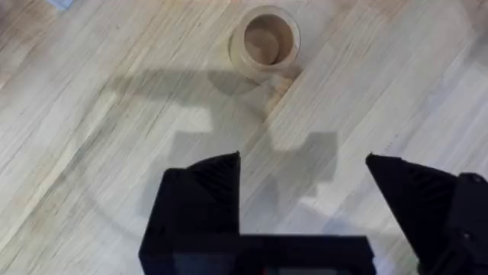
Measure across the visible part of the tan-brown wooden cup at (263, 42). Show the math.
True size: about 5.8 cm
Opposite edges: (239, 25), (292, 63)
Size in the image = sqrt((292 - 239)^2 + (63 - 25)^2) = 65 px
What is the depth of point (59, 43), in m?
0.277
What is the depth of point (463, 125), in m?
0.342
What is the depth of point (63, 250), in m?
0.301
